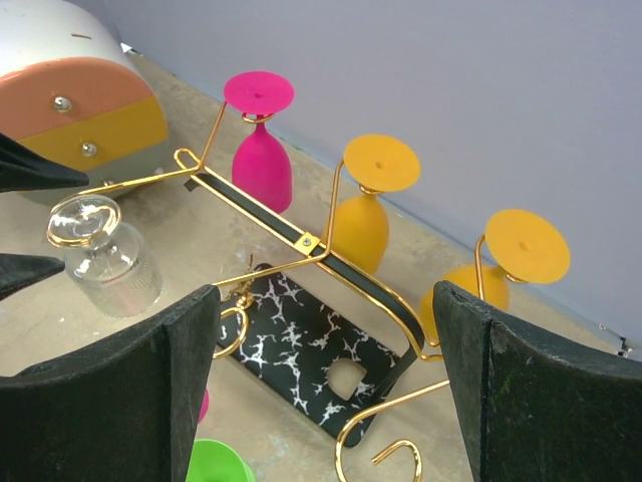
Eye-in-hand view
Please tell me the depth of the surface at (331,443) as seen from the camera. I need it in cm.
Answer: approximately 50.6 centimetres
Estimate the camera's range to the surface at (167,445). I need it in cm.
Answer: approximately 10.0 centimetres
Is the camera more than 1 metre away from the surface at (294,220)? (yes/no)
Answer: no
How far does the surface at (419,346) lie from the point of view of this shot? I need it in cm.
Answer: approximately 32.0 centimetres
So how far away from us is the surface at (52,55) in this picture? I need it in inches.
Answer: approximately 18.1 inches
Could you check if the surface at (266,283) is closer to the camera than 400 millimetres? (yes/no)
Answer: no
